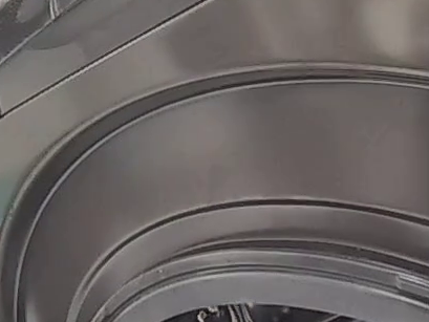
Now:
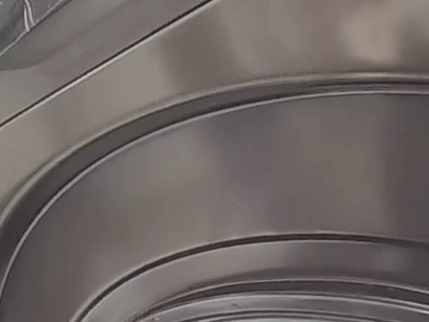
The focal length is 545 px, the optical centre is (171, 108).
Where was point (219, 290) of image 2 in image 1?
[224, 245]
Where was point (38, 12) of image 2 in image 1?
[62, 3]
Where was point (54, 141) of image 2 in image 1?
[75, 114]
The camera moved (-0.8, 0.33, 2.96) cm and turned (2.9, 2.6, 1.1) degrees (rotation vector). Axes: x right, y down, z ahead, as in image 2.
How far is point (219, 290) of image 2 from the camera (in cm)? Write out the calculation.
Same point in image 1: (224, 245)
Lens distortion: too large to triangulate
Depth by eye: about 18.3 cm
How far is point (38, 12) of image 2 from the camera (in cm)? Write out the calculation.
Same point in image 1: (62, 3)
Lens distortion: small
With the camera's turn undone = (62, 3) rotated by (-2.9, -2.6, -1.1) degrees = (35, 33)
Disparity in y = 33 - 12 = 21 px
Pixels from centre = 33 - 108 = -75 px
Depth = (focal length * move down - pixels from centre * move ahead) / disparity = (545 * 0.33 - (-75) * 2.96) / 21 = (179.85 - (-222)) / 21 = 401.85 / 21 = 19.1 cm
